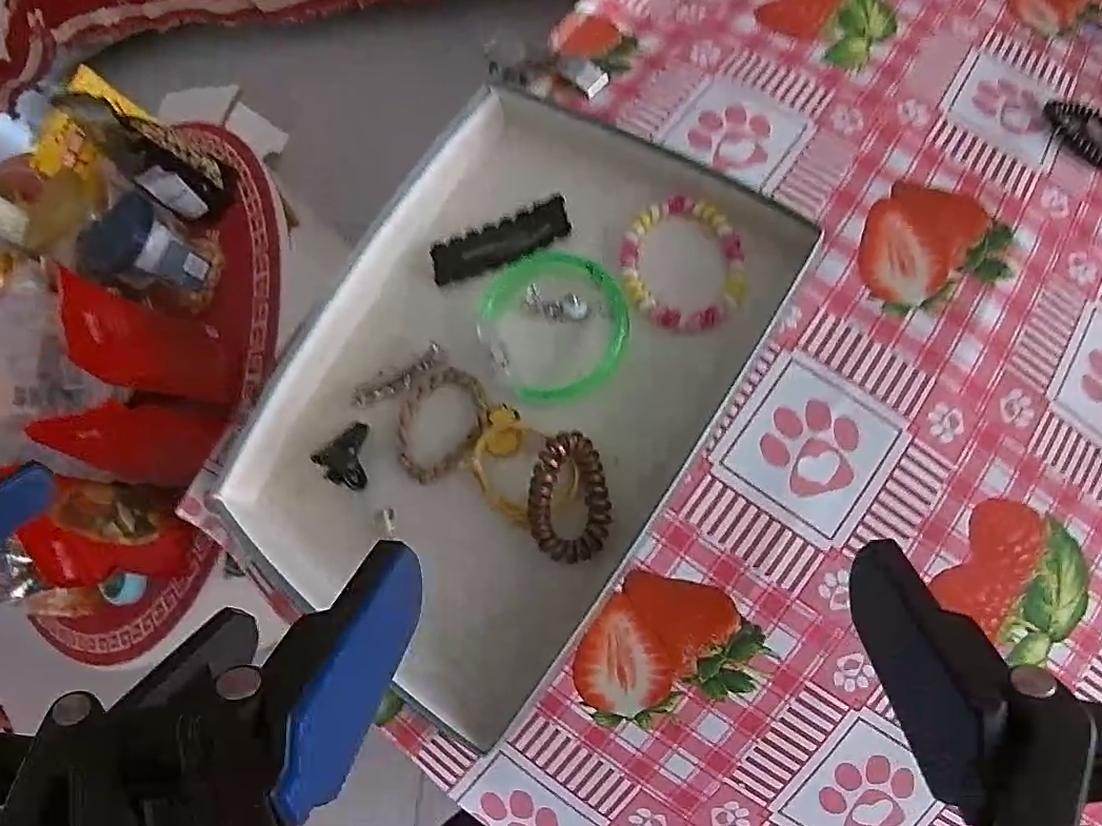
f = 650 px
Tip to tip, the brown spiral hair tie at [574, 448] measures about 6.2 cm.
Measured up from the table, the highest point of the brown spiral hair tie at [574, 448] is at 3.4 cm.
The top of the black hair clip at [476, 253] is 1.6 cm above the table.
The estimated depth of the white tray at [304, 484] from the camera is 33.5 cm.
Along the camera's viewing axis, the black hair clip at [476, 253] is 34.3 cm out.
